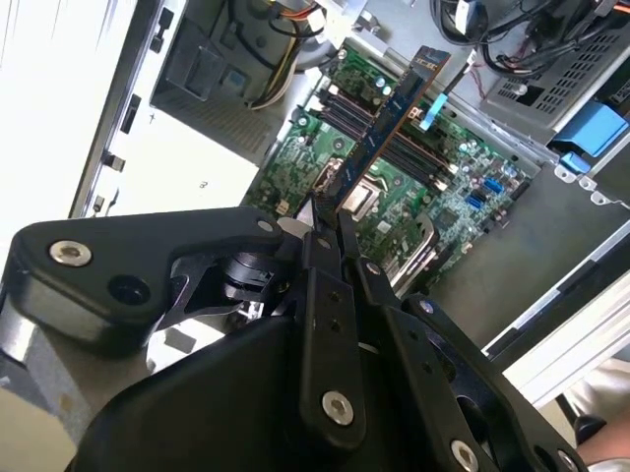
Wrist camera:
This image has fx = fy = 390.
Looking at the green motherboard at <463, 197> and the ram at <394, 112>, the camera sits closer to the ram.
